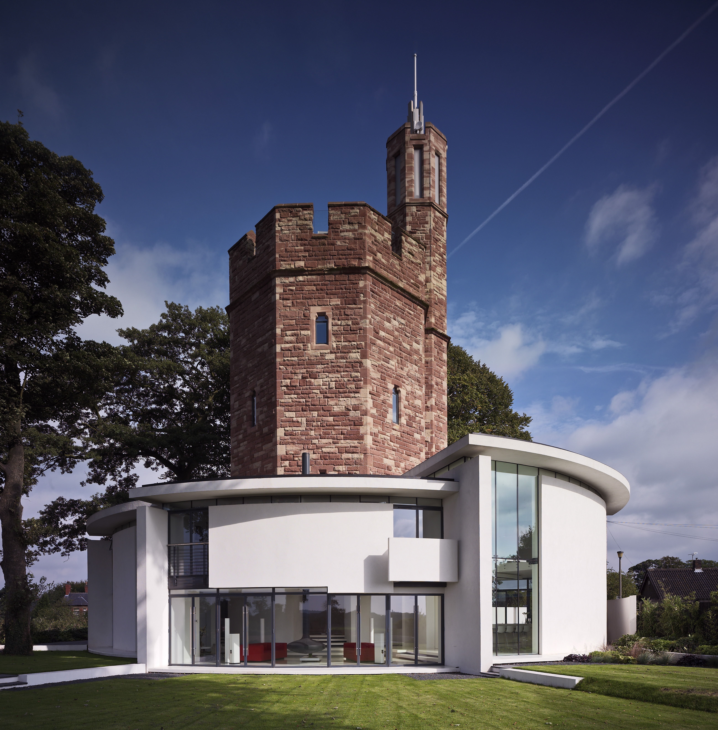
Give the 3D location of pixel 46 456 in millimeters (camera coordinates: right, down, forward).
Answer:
(-13204, 3885, 28172)

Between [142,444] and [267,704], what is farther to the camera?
[142,444]

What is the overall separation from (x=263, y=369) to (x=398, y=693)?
39.3ft

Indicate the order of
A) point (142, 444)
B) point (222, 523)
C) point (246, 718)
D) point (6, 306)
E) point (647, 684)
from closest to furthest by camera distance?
point (246, 718) → point (647, 684) → point (222, 523) → point (6, 306) → point (142, 444)

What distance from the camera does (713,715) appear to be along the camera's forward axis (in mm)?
10125

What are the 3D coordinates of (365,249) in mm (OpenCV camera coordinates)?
(197, -3772, 21844)

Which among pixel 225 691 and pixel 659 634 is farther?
pixel 659 634

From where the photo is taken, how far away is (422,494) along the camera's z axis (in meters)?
17.0

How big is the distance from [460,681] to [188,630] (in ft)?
23.6

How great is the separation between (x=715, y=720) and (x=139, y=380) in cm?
2837

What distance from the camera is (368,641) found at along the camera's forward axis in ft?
52.6

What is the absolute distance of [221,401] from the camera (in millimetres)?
34062

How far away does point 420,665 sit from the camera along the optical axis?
16188 millimetres

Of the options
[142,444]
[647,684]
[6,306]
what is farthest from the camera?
[142,444]

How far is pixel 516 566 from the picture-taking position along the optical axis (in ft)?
53.7

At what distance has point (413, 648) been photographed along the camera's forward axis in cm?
1622

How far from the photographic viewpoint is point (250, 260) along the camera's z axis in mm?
23562

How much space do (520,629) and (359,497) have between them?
5.00m

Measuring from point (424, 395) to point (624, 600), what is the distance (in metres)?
9.82

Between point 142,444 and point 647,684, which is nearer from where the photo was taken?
point 647,684

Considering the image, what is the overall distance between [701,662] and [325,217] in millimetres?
16494

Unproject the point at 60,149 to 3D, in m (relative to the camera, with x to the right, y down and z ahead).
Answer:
(-11.14, -8.04, 24.89)

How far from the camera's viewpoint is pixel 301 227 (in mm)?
22219
